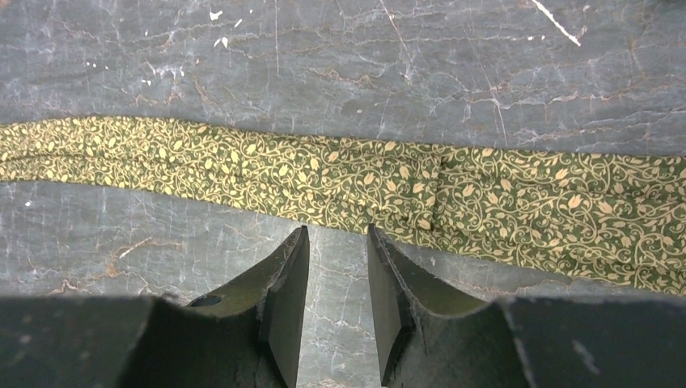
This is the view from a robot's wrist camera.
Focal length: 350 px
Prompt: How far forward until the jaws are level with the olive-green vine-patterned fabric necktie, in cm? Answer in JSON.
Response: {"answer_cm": 3.3}

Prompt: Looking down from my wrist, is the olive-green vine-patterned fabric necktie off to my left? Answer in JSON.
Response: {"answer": false}

